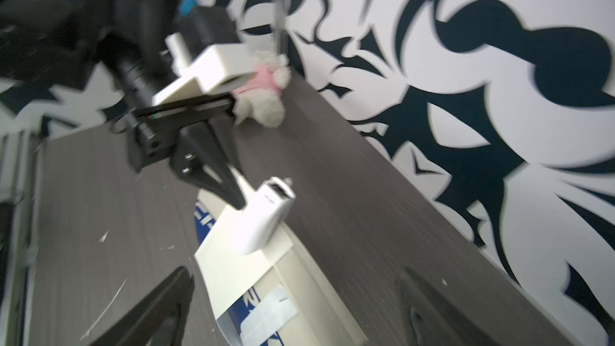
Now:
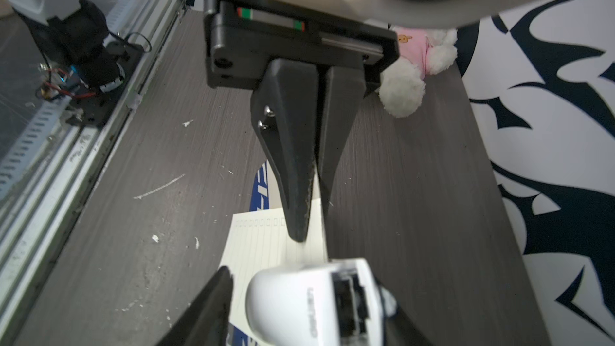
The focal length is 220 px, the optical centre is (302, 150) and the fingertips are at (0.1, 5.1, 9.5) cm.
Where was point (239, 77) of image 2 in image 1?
[162, 150]
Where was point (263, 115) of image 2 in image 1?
[187, 161]
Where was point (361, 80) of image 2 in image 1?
[227, 117]
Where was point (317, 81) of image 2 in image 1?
[206, 127]
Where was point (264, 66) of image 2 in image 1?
[175, 136]
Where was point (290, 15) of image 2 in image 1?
[176, 106]
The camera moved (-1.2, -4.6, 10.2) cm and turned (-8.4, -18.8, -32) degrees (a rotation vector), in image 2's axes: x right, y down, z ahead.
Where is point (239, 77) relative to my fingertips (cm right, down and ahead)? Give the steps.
In image 1: (162, 150)
Lens distortion: small, but non-square pixels can throw off triangulation
Estimated depth ~ 11.2 cm
Right of the camera ~ -3.2 cm
Down from the camera ~ -3.5 cm
Offset = (right, down, depth) - fingertips = (-3.2, -3.5, 11.2) - (0.1, 5.1, 9.5) = (-3.3, -8.6, 1.7) cm
Is that point where the fingertips would close? no
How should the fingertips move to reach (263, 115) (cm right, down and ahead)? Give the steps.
In image 1: (187, 161)
Lens distortion: small, but non-square pixels can throw off triangulation
Estimated depth ~ 12.3 cm
Right of the camera ~ -2.1 cm
Down from the camera ~ -1.8 cm
Offset = (right, down, depth) - fingertips = (-2.1, -1.8, 12.3) - (0.1, 5.1, 9.5) = (-2.2, -6.9, 2.8) cm
Is that point where the fingertips would close? no
